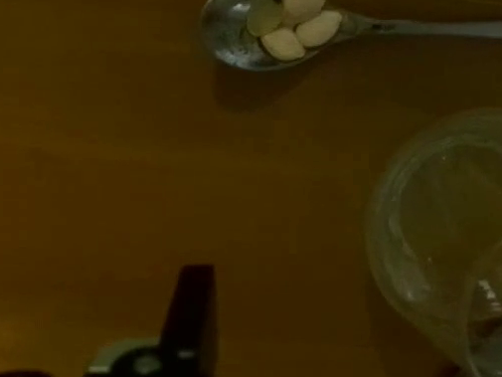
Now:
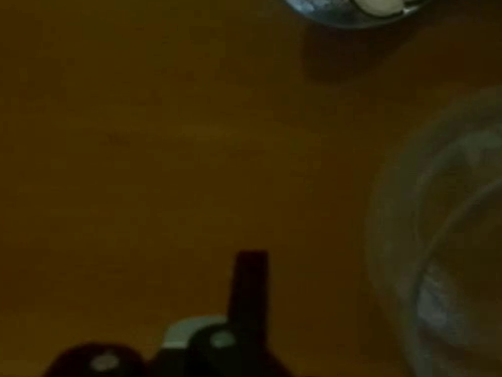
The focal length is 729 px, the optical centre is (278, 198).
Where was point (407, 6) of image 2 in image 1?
[306, 52]
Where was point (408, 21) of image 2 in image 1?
[306, 64]
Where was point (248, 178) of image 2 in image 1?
[163, 192]
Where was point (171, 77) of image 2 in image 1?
[92, 102]
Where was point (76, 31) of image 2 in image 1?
out of view
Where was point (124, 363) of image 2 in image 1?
on the gripper
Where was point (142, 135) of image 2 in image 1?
[63, 154]
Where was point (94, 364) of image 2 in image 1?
on the gripper
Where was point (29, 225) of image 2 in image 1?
out of view
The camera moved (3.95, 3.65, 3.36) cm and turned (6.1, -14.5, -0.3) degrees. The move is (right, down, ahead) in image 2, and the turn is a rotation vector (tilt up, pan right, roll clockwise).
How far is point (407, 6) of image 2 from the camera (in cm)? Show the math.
In image 1: (306, 52)
Lens distortion: small
Without the rotation = (306, 52) rotated by (-6.1, 14.5, 0.3) degrees = (495, 128)
Shift in y = 128 - 6 = 122 px
Pixels from centre = 128 - 198 = -70 px
Depth = (focal length · move down - pixels from centre · move ahead) / shift = (729 · 3.65 - (-70) · 3.36) / 122 = (2660.85 - (-235.2)) / 122 = 2896.05 / 122 = 23.7 cm
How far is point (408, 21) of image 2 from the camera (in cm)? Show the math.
In image 1: (306, 64)
Lens distortion: small
Without the rotation = (306, 64) rotated by (-6.1, 14.5, 0.3) degrees = (496, 140)
Shift in y = 140 - 21 = 119 px
Pixels from centre = 140 - 198 = -58 px
Depth = (focal length · move down - pixels from centre · move ahead) / shift = (729 · 3.65 - (-58) · 3.36) / 119 = (2660.85 - (-194.88)) / 119 = 2855.73 / 119 = 24.0 cm
